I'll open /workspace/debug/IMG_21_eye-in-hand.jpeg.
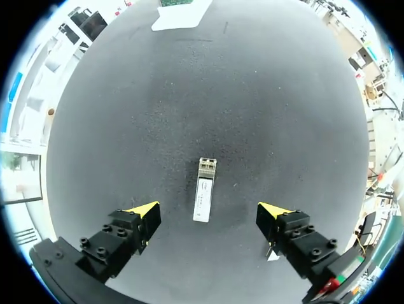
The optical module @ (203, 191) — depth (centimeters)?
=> Roughly 11 centimetres
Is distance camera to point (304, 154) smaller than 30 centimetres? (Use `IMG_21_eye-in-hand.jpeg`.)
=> Yes
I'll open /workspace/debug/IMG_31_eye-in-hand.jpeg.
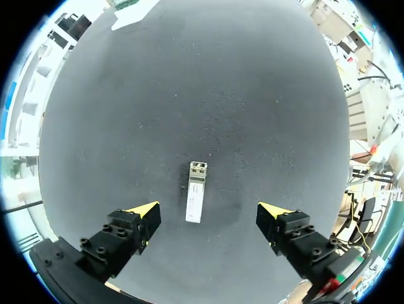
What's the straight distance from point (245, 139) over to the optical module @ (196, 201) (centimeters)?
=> Roughly 7 centimetres
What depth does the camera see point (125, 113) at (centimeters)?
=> Roughly 12 centimetres
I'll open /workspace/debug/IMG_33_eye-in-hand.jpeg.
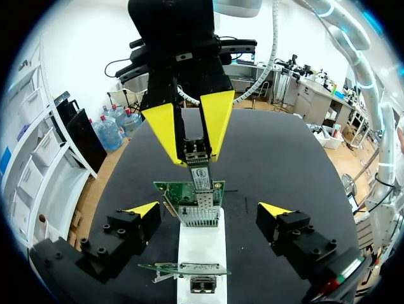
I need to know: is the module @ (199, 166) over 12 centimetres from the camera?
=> No
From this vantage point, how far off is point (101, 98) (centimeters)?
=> Roughly 159 centimetres
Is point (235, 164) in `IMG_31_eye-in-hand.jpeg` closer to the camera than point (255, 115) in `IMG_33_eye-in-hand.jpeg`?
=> Yes
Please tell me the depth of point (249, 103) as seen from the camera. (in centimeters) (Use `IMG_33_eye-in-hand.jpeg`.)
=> Roughly 228 centimetres
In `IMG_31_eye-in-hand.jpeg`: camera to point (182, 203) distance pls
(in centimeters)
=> Roughly 11 centimetres
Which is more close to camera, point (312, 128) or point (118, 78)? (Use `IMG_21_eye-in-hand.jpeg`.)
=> Point (312, 128)
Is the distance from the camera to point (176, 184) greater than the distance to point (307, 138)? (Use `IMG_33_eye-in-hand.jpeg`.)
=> No
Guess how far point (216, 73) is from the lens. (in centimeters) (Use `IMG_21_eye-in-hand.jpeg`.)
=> Roughly 13 centimetres
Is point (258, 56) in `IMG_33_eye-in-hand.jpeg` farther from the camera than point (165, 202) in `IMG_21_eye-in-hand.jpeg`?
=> Yes
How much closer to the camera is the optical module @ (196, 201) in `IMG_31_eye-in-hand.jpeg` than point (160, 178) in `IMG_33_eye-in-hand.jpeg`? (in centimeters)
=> 19 centimetres
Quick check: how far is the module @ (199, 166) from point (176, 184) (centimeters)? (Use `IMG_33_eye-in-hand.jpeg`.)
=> Roughly 4 centimetres
